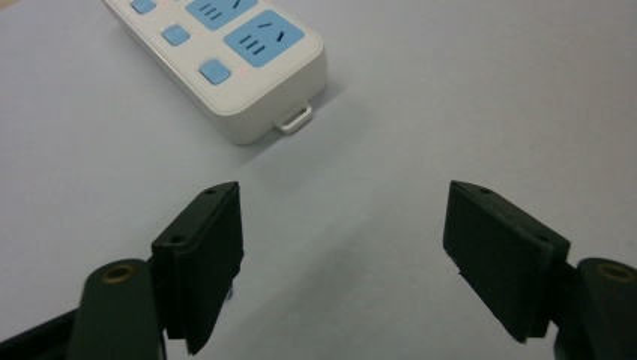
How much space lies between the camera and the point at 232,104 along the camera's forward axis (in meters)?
0.159

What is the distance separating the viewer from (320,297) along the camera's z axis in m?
0.141

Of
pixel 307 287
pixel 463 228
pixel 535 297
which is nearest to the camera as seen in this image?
pixel 535 297

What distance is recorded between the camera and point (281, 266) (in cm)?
14.9

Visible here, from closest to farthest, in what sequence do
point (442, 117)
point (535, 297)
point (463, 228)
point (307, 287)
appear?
point (535, 297) < point (463, 228) < point (307, 287) < point (442, 117)

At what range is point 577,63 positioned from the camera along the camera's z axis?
18.7 centimetres

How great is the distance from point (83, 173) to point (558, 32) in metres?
0.295

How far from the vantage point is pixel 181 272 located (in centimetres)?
6.6

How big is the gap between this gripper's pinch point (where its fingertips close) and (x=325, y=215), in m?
0.047

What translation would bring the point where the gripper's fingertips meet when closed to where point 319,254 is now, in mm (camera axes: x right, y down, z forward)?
(-9, 27, 37)

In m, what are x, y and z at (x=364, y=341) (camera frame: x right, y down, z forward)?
(0.019, 0.066, 0.132)

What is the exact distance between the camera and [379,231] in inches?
6.00

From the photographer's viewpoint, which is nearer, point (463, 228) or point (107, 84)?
point (463, 228)

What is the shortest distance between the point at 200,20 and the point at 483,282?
0.195 metres

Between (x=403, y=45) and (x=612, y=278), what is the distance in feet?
0.584

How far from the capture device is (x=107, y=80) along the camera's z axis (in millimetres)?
217

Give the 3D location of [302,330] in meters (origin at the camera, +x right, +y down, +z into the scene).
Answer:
(-0.007, 0.063, 0.136)

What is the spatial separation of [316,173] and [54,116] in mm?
175

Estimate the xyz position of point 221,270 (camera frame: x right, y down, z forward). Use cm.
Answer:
(-2.4, 2.3, 8.2)

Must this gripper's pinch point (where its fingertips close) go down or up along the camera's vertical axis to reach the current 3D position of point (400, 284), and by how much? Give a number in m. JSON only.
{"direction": "down", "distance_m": 0.038}

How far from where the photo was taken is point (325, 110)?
18.8cm

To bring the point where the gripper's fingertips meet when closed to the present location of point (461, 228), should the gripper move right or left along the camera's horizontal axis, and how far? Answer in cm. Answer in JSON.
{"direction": "right", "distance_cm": 3.0}

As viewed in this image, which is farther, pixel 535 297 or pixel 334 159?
pixel 334 159

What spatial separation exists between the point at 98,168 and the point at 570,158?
0.825 ft

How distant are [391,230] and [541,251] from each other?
3.50 inches

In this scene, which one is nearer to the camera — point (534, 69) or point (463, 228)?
point (463, 228)

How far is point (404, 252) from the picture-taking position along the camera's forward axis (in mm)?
147
